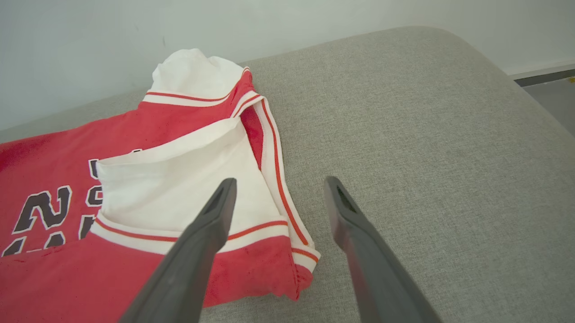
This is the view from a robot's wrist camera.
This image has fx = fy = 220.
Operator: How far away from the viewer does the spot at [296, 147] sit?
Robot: Estimated at 8.3 inches.
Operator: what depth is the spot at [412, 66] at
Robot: The camera is 10.7 inches from the spot at [412, 66].
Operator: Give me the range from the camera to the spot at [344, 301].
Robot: Close to 5.5 inches.
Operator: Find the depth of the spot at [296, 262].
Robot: Somewhere near 5.6 inches.
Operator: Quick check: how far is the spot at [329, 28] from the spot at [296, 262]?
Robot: Close to 18.4 inches.
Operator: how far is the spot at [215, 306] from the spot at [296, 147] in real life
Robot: Around 5.8 inches, point to point.
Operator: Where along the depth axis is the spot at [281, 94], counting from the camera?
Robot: Around 10.4 inches.
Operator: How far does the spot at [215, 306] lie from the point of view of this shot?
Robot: Depth: 5.8 inches.
